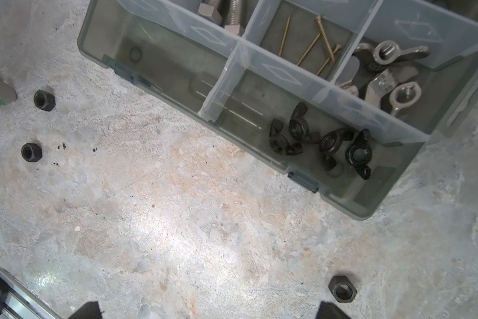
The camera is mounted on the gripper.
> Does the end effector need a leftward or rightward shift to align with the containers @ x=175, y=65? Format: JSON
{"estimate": "left"}
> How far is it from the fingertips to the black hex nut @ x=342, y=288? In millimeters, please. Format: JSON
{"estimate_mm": 192}
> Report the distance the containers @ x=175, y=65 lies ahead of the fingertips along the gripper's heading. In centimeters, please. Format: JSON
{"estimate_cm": 21.0}
